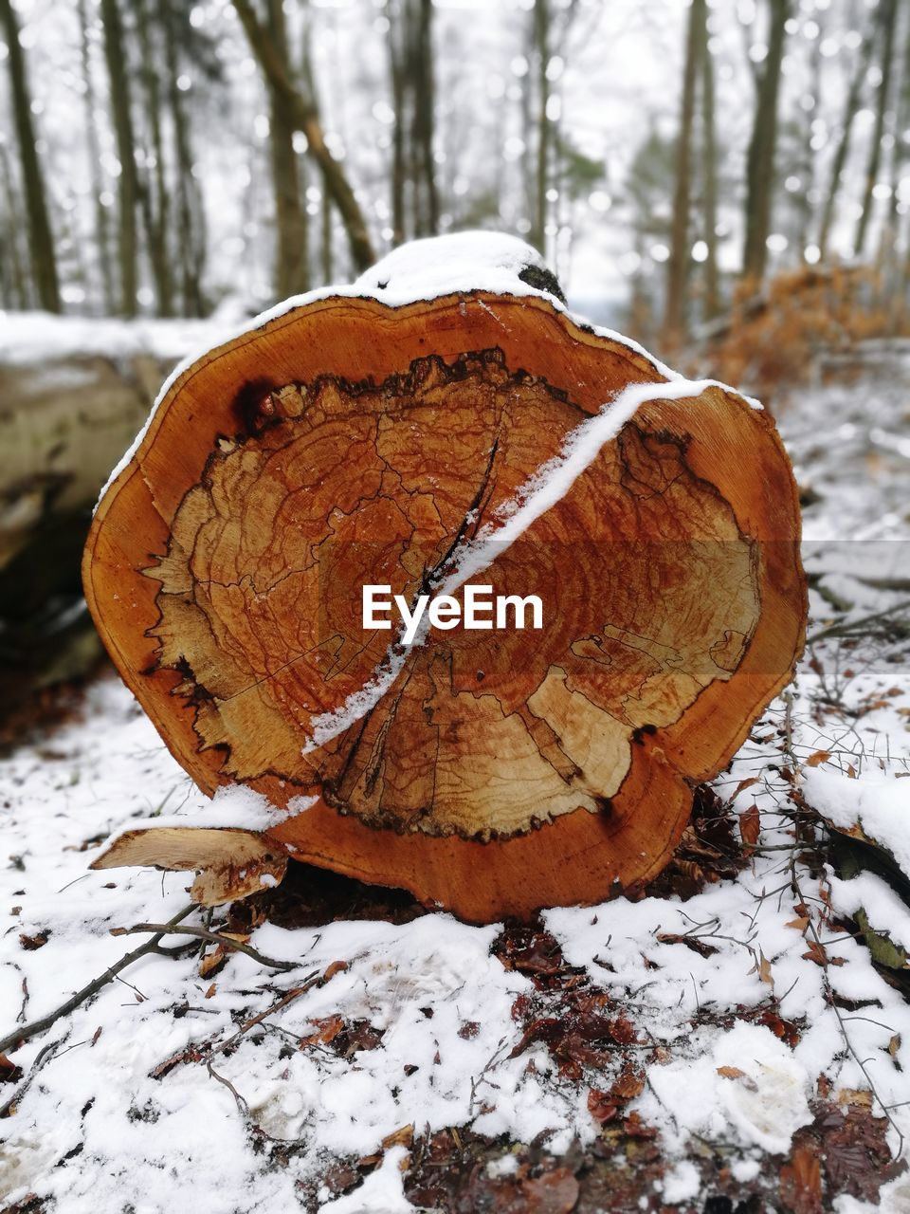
[request] How far is the twig located at (x=205, y=935) from me, looking through this camera (centimeters)?
[reply] 67.4
[request] What's the distance from my viewpoint to the fallen log located at (x=453, y=517) (centimeters)?
[reply] 65.3
[request] Estimate the distance that separates the twig located at (x=205, y=935) and the fallen log located at (x=453, y=517). [centimeters]
[reply] 38.3
[request] Pick the nearer of the spot at pixel (x=263, y=687) and the spot at pixel (x=798, y=1029).
[reply] spot at pixel (x=798, y=1029)
[request] Can you tell how far the spot at pixel (x=297, y=804) is from the camera (centimeters)?
[reply] 69.1
